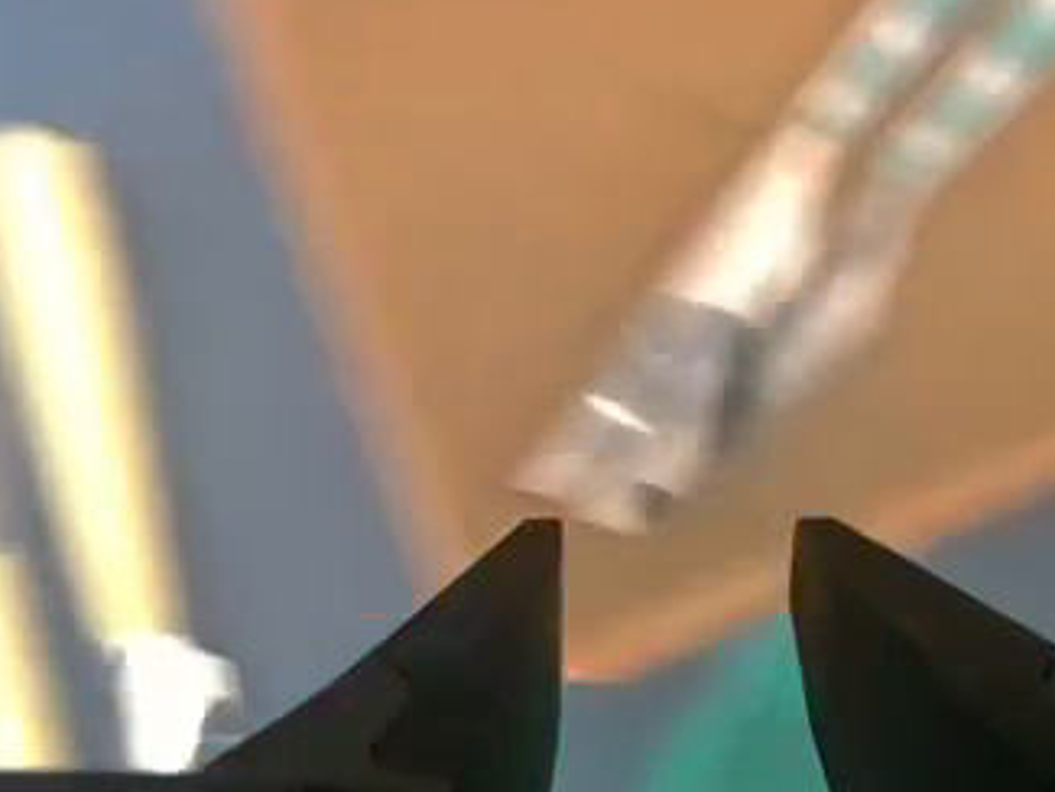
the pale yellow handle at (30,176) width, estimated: 1.1 inches
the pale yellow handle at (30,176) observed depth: 9.4 inches
